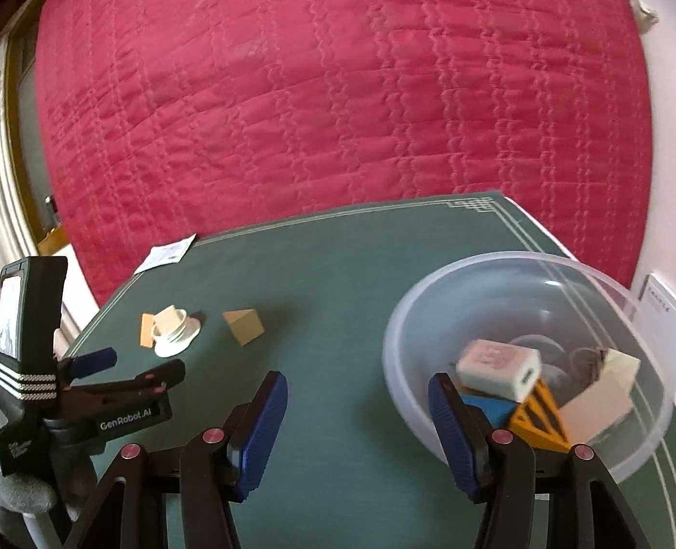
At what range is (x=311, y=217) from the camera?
550 millimetres

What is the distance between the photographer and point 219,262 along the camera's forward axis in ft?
1.559

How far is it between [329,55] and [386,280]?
0.421 m

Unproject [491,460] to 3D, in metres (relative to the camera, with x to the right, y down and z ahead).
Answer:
(0.041, 0.049, 0.060)

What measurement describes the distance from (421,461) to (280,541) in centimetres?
9.9

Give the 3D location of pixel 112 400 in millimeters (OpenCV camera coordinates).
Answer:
(-126, 65, 118)

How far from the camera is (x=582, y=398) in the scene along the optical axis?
0.403ft

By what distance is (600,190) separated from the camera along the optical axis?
1.501 feet

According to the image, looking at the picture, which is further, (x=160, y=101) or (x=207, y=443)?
(x=160, y=101)

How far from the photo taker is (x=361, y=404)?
0.195m

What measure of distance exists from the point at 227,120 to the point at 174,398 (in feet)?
1.656

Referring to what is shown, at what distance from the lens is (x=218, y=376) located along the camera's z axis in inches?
9.74

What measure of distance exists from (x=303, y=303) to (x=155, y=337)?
0.178 meters

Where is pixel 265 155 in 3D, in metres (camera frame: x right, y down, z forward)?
(-0.142, -0.232, 0.537)

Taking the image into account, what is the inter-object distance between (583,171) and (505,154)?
8.00 inches

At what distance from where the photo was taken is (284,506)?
0.137m

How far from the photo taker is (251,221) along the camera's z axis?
600 millimetres

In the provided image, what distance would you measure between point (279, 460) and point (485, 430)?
5.90 inches

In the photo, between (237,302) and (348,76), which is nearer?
(237,302)

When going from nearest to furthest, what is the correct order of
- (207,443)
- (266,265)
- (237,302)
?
(207,443), (237,302), (266,265)

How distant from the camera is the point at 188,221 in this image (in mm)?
613

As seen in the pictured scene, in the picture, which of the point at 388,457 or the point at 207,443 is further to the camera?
the point at 388,457

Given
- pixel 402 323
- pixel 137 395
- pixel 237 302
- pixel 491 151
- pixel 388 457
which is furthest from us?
pixel 491 151
